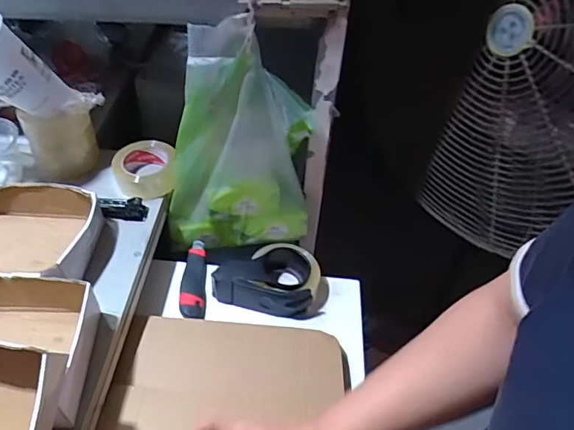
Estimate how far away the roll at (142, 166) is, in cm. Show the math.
Endpoints: (111, 169), (174, 169)
Real size ~ 11.0 cm
Size in the image = 174 - 111 = 63 px
Focal length ~ 460 px
Distance = focal length * real size / size in the image = 460 * 11.0 / 63 = 80.3 cm
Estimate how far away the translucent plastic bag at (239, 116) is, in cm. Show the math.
Endpoints: (246, 13), (236, 246)
Real size ~ 38.7 cm
Size in the image = sqrt((246 - 236)**2 + (246 - 13)**2) = 233 px
Distance = focal length * real size / size in the image = 460 * 38.7 / 233 = 76.4 cm
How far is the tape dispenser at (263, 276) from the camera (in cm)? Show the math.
Endpoints: (212, 272), (327, 298)
Real size ~ 19.1 cm
Size in the image = sqrt((327 - 212)**2 + (298 - 272)**2) = 118 px
Distance = focal length * real size / size in the image = 460 * 19.1 / 118 = 74.5 cm
